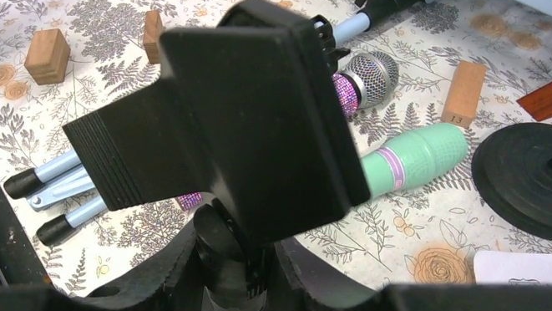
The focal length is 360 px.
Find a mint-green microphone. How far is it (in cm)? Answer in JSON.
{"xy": [429, 149], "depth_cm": 28.1}
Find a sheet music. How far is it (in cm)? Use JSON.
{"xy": [515, 268], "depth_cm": 25.9}
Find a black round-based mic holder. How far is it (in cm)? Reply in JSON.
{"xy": [537, 197], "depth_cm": 27.8}
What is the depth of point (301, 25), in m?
0.064
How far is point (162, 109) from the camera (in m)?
0.092
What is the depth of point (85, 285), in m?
0.286
